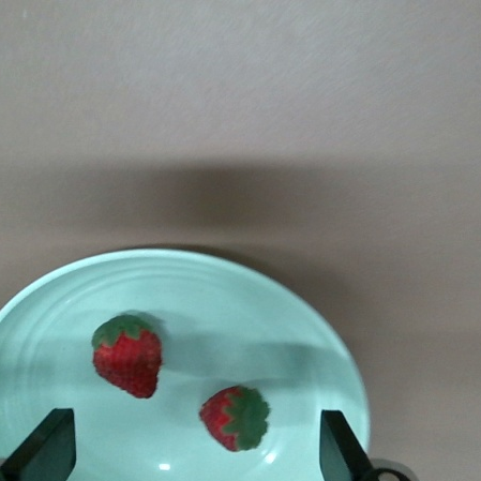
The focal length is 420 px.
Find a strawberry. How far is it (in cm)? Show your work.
Position in the image: (128, 348)
Endpoints: (126, 315), (126, 391)
Apparent size = 391 − 315 = 76 px
Actual size ≈ 3.5 cm
Distance = focal length × actual size ÷ apparent size = 420 × 3.5 ÷ 76 = 19.3 cm
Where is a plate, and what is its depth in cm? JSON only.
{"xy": [233, 327], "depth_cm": 20.7}
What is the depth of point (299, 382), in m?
0.213
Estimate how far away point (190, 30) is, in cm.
16.7
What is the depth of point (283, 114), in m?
0.176
